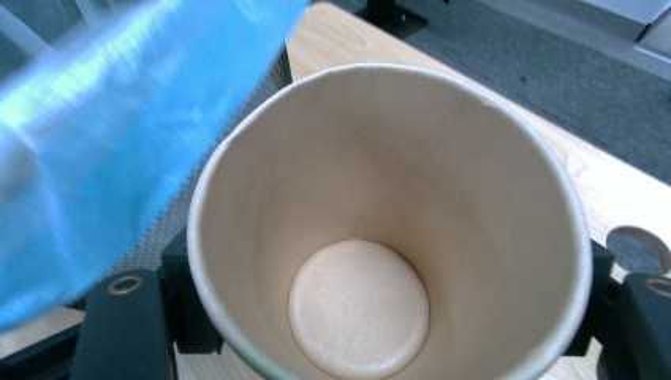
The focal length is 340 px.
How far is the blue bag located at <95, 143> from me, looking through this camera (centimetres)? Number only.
8.1
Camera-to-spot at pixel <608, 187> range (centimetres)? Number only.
34.1
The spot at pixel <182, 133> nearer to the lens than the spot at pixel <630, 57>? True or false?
True
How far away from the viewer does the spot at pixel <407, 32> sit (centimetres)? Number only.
147.7
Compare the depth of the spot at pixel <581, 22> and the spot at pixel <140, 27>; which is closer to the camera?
spot at pixel <140, 27>
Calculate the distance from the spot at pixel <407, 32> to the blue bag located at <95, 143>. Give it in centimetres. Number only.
159.5
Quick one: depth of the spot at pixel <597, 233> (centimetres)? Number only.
31.8
